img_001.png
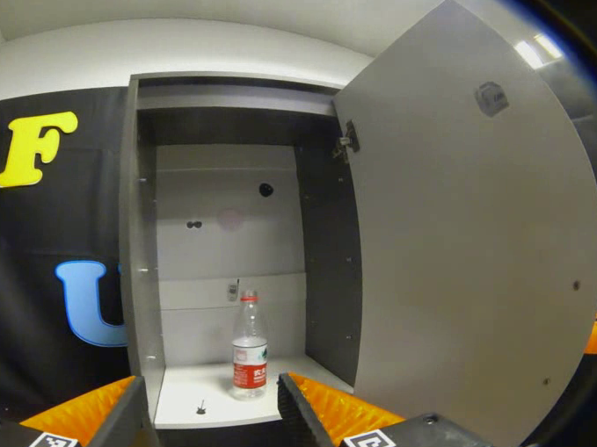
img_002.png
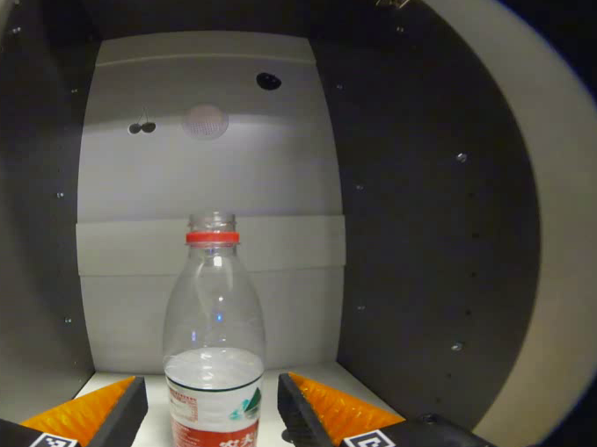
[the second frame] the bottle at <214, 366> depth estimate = 130 mm
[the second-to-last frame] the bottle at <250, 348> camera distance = 425 mm
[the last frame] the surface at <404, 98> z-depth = 246 mm
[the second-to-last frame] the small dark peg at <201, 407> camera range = 353 mm
